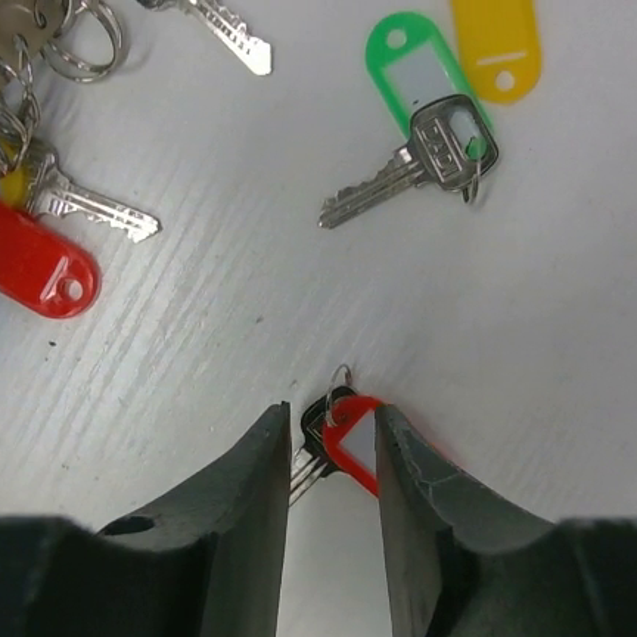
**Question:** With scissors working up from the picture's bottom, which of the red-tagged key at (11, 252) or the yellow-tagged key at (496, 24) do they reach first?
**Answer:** The red-tagged key

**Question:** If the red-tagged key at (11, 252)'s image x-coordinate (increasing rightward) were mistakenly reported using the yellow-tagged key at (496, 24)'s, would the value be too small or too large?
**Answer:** Too large

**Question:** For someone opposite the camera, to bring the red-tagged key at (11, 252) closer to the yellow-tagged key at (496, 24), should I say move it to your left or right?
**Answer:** Left

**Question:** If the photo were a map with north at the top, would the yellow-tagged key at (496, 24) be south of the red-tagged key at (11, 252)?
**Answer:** No

